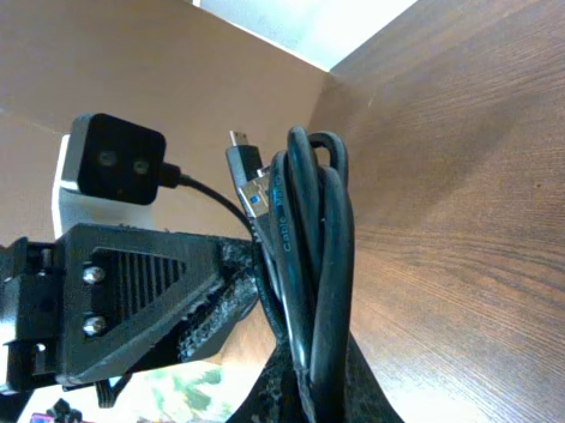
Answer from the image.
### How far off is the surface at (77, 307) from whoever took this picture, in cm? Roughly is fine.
17 cm.

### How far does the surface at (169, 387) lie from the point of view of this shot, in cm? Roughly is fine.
255 cm.

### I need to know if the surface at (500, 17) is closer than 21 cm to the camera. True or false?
False.

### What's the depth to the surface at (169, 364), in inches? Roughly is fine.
8 in.

